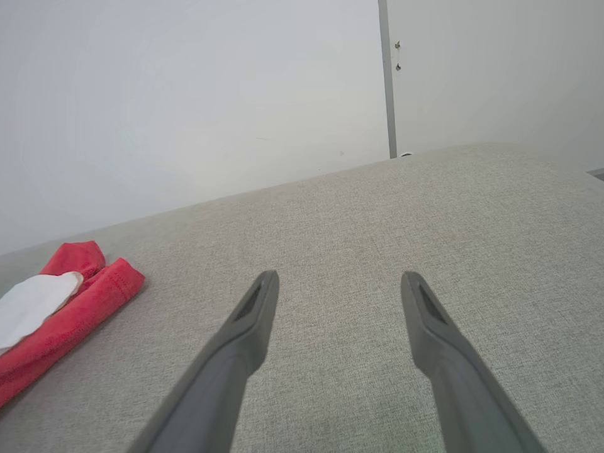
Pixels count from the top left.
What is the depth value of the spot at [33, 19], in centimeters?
46.6
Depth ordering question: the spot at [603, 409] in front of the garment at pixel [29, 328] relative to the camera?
yes
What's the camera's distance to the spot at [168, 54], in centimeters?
51.0
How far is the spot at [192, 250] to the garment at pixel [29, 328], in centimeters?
13.8
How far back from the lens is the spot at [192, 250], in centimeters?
33.5
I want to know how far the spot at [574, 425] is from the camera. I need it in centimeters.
13.7
